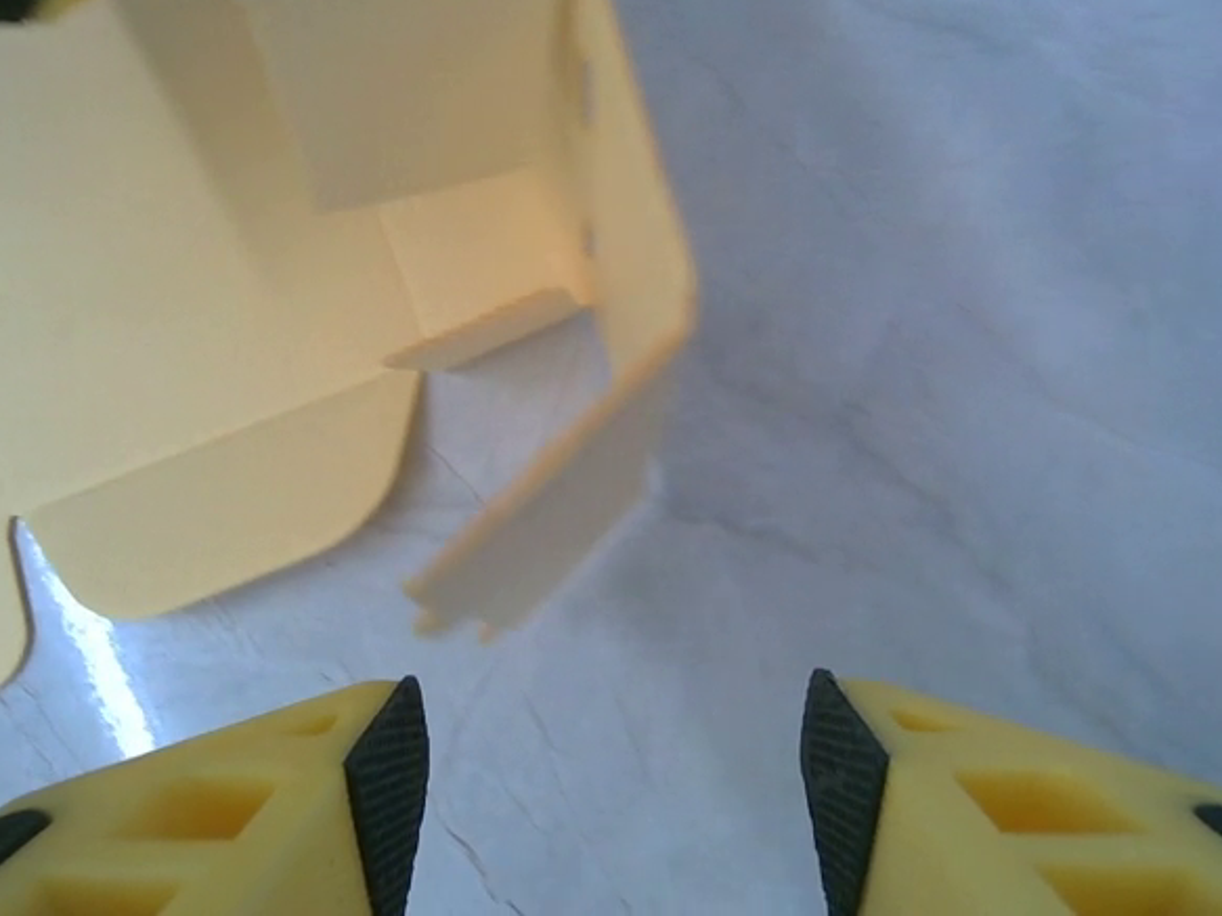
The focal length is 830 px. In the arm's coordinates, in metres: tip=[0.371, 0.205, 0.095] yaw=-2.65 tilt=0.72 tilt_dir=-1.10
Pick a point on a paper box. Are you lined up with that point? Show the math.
Paper box: pixel (193, 332)
Spot straight below the gripper: (609, 683)
Offset right in the image ≈ -0.098 m
Offset up in the image ≈ 0.081 m
Image right, in the arm's axes = (cos(yaw), sin(yaw)) = (cos(-2.65), sin(-2.65)) = (-0.882, -0.472)
Image up, in the arm's axes = (-sin(yaw), cos(yaw)) = (0.472, -0.882)
Move = offset right × image right + offset up × image up = -0.098 × (-0.882, -0.472) + 0.081 × (0.472, -0.882) = (0.125, -0.025) m
Goal = tip + move = (0.371, 0.205) + (0.125, -0.025) = (0.496, 0.180) m
Length of the move = √(0.125² + (-0.025)²) = 0.127 m
Lined up (within 0.02 m)? 0.127 ≥ 0.02, so no
